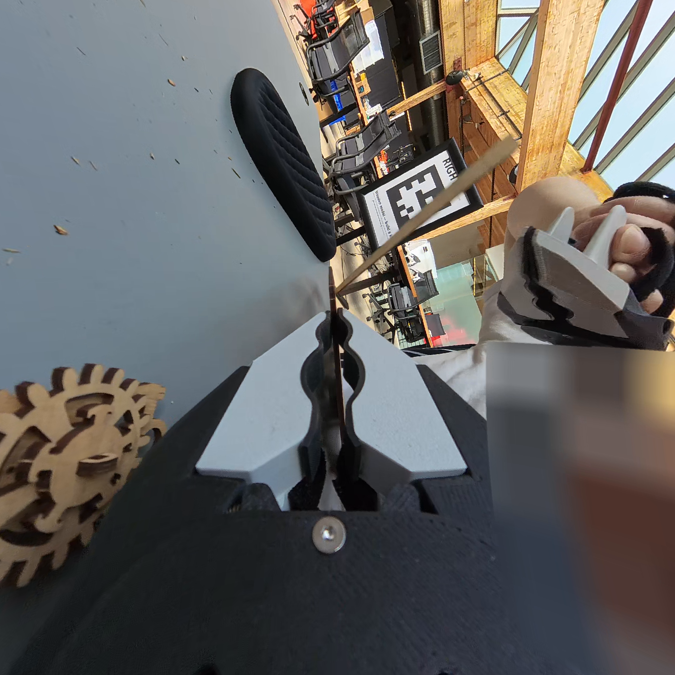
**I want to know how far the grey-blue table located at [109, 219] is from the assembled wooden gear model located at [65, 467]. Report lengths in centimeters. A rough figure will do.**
9 cm

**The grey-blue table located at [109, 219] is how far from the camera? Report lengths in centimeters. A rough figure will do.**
11 cm

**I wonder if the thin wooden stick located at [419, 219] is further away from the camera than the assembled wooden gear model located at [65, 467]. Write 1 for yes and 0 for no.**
1

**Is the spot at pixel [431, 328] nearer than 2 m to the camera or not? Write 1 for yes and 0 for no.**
0

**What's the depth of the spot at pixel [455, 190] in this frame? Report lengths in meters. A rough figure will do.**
0.19 m

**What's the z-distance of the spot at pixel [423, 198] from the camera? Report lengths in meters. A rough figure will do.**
0.82 m

